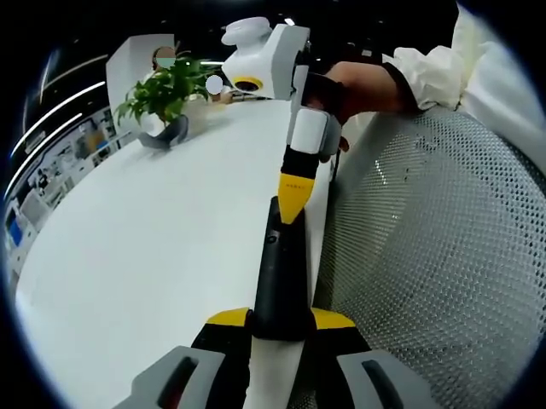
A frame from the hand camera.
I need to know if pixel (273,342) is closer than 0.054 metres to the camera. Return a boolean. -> False
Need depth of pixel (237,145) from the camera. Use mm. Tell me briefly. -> The range from the camera to pixel (237,145) is 381 millimetres.
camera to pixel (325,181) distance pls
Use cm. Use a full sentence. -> Seen from the camera, pixel (325,181) lies at a depth of 25.5 centimetres.
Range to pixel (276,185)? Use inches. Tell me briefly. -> The distance between the lens and pixel (276,185) is 9.8 inches.
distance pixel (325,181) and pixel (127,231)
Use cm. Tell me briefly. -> Going straight from pixel (325,181) to pixel (127,231) covers 30.5 centimetres.
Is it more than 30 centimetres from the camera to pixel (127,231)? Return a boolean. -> False
